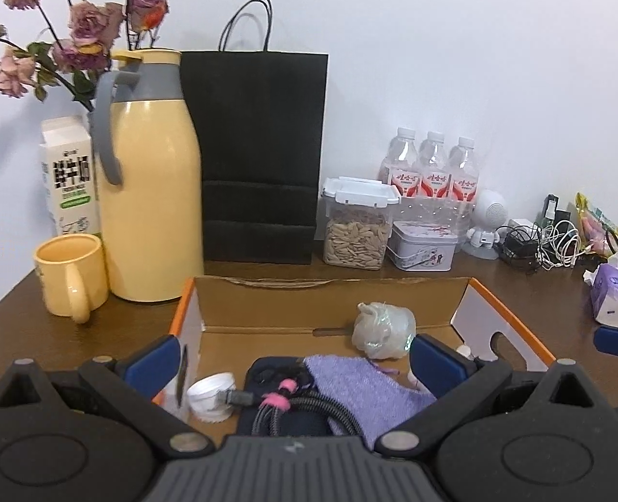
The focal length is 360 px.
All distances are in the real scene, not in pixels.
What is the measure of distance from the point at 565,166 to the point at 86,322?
972mm

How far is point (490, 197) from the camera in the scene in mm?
638

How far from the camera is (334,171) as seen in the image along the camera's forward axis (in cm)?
64.5

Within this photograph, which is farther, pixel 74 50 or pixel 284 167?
pixel 284 167

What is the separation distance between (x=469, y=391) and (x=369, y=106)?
605 millimetres

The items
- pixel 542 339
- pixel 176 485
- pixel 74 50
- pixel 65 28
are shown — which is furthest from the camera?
pixel 65 28

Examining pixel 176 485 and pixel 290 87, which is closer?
pixel 176 485

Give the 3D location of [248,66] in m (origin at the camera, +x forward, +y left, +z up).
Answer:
(0.464, 0.085, 0.264)

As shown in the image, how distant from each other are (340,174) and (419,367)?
551 mm

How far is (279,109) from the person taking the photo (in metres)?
0.49

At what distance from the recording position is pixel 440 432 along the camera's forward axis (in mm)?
63

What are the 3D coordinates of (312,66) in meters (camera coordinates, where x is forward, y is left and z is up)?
(0.460, -0.007, 0.259)

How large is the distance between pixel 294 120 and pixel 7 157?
2.034 feet

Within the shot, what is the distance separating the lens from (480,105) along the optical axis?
615 millimetres

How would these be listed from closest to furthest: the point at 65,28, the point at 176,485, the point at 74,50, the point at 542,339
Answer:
the point at 176,485
the point at 74,50
the point at 542,339
the point at 65,28

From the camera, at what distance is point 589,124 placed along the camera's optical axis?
2.113 feet

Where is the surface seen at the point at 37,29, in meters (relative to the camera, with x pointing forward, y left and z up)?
(0.455, 0.529, 0.439)

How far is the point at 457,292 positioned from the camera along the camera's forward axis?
1.348 ft

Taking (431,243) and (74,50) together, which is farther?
(431,243)

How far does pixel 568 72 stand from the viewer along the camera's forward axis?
0.59 m

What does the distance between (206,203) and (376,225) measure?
10.29 inches

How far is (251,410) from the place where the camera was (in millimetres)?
251

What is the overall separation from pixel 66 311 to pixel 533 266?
0.80 m
